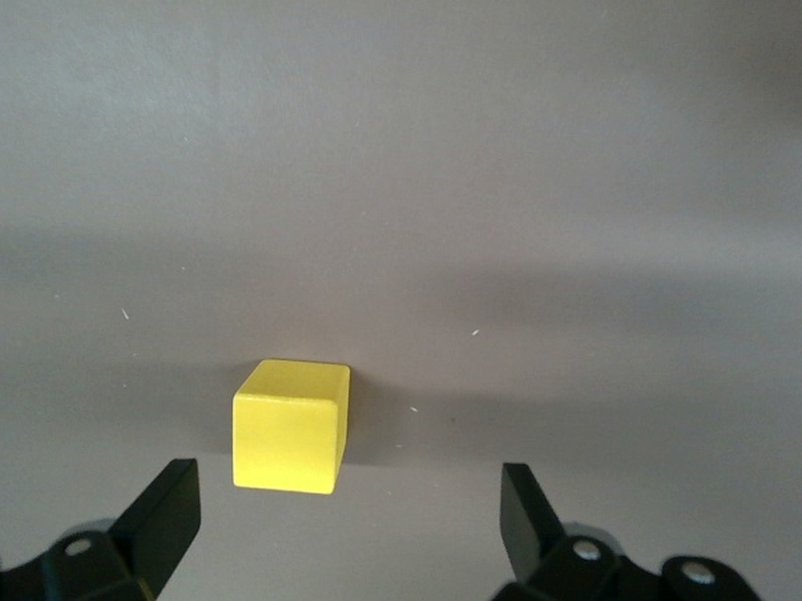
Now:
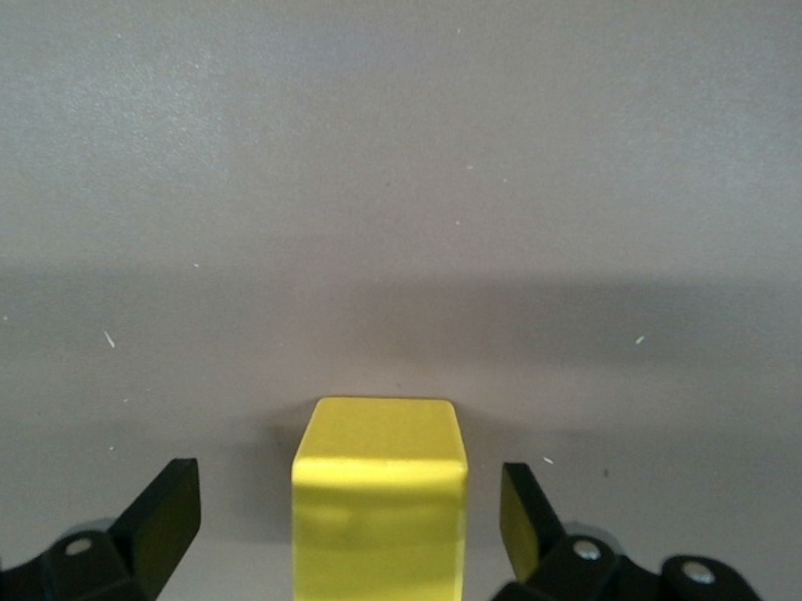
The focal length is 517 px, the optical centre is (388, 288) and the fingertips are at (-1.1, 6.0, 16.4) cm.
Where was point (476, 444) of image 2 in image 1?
[363, 398]
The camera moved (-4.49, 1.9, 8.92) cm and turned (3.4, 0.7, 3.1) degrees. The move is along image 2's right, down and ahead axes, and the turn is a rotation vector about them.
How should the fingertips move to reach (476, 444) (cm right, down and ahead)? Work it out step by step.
Same point in image 1: (363, 398)
Lens distortion: small
Without the rotation = (363, 398) rotated by (-3.4, -0.7, -3.1) degrees = (363, 432)
Parallax in x = 363 - 476 = -113 px
Pixels from centre = 363 - 388 = -25 px
Depth = (focal length * move right - pixels from centre * move ahead) / parallax = (517 * (-4.49) - (-25) * 8.92) / (-113) = (-2321.33 - (-223)) / (-113) = -2098.33 / (-113) = 18.6 cm
Right of the camera = (x - centre x) * depth / focal length = (476 - 388) * 18.6 / 517 = 3.2 cm
Down from the camera = (y - centre y) * depth / focal length = (444 - 288) * 18.6 / 517 = 5.6 cm
From the fingertips = (right, down, depth) - fingertips = (3.2, 5.6, 18.6) - (-1.1, 6.0, 16.4) = (4.3, -0.4, 2.2) cm
Would the fingertips close on that exact spot? no
